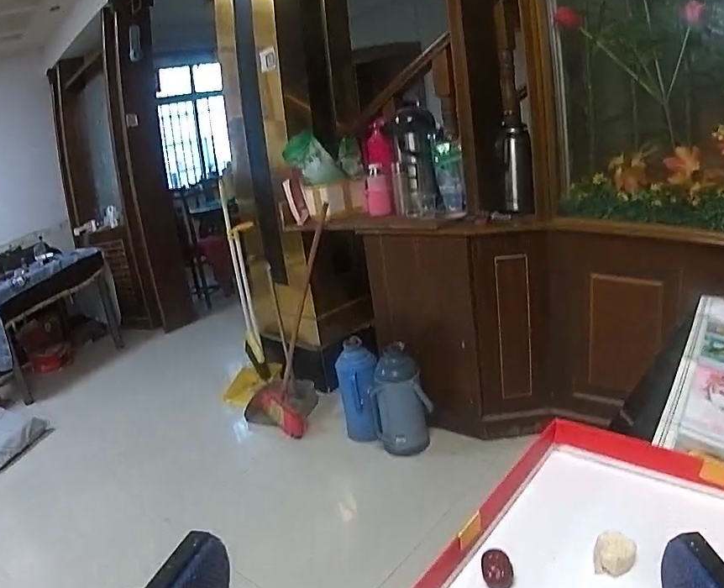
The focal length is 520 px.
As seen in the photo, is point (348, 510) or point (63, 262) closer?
point (348, 510)

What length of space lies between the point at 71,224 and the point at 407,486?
13.295ft

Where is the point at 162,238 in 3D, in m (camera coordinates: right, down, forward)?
(-1.380, -0.415, 3.397)

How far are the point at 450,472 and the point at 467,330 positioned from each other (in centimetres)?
44.4

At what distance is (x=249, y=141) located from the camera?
6.775 feet

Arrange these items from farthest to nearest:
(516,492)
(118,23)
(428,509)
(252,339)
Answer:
(118,23) → (252,339) → (428,509) → (516,492)

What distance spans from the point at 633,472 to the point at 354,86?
2.06 meters

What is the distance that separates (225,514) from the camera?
1.50 m

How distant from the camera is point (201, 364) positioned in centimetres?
274.0

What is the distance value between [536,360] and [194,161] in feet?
15.04

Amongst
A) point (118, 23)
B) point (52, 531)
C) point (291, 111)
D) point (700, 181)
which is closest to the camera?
point (700, 181)

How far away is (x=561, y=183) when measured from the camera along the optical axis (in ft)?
4.66

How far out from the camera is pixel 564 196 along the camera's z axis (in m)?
1.43

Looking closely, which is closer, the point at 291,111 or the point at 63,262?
the point at 291,111

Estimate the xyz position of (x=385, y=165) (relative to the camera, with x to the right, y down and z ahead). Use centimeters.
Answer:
(7.3, -45.0, 178.0)

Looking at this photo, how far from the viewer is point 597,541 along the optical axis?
0.25 m

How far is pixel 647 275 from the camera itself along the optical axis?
1256mm

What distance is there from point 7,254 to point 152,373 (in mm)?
1918

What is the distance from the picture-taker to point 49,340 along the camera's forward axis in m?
3.39

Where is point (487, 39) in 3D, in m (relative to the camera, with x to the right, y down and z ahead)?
(0.366, -0.842, 1.505)

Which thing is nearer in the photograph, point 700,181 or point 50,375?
point 700,181

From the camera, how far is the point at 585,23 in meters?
1.24

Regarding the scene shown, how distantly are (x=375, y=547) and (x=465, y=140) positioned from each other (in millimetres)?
1214
